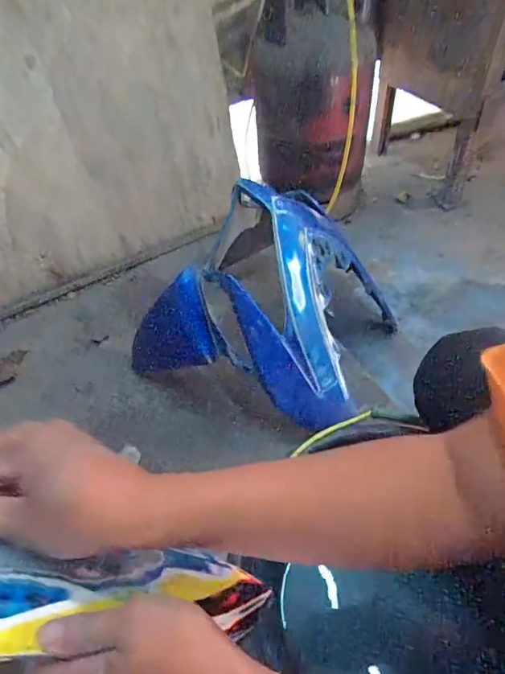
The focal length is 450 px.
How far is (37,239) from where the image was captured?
115.3 cm

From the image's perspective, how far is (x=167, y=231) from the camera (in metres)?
1.31

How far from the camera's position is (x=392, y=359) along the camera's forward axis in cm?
100.1

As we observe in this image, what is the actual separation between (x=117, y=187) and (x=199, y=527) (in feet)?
3.43

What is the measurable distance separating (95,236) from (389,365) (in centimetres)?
82.8

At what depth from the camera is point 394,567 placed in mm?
322

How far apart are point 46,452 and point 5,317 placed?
1.05m

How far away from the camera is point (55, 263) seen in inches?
47.19

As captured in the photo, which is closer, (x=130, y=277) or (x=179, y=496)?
(x=179, y=496)

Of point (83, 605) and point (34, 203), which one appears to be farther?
point (34, 203)

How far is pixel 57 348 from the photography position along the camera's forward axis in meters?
1.12

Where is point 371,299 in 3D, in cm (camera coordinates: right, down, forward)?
(25.0, -7.8, 94.3)

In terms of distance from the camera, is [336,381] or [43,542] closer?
[43,542]

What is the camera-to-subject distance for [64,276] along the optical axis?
48.22 inches

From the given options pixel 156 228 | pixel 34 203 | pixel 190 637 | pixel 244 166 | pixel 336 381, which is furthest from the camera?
pixel 244 166

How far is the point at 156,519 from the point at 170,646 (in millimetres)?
73

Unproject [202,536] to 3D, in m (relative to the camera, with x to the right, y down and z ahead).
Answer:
(-0.034, 0.136, 0.307)

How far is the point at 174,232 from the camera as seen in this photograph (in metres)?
1.31

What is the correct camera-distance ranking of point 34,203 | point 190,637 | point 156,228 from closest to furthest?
point 190,637 < point 34,203 < point 156,228

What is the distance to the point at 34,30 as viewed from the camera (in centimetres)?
85.3

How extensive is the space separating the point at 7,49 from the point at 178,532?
3.266 feet

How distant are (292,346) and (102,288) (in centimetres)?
73.4

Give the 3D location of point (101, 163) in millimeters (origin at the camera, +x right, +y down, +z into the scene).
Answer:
(-370, -425, 1105)
